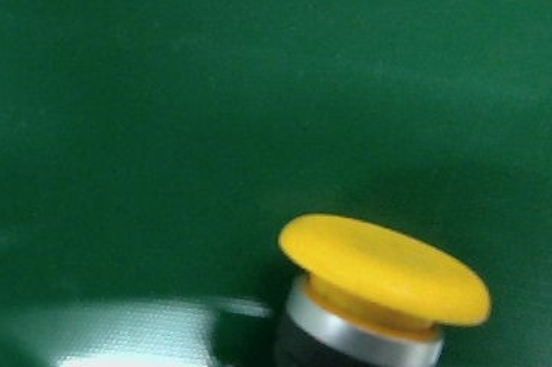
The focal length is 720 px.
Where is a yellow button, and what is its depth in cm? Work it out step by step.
Pixel: (372, 272)
Edges: (284, 250), (490, 306)
Size in pixels = √((490 − 284)² + (306 − 250)²) = 213 px
True size ≈ 3.8 cm
Distance = focal length × true size ÷ size in pixels = 720 × 3.8 ÷ 213 = 12.8 cm
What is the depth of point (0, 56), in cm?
14.2
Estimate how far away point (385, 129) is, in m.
0.140
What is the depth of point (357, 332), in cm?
12.5
